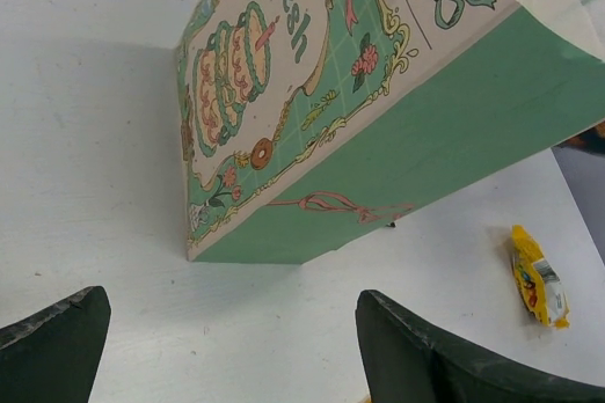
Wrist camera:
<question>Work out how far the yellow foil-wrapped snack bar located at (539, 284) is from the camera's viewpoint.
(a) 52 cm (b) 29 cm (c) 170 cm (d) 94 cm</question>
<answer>a</answer>
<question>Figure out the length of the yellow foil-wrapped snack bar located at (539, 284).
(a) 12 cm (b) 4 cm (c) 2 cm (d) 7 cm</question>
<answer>a</answer>
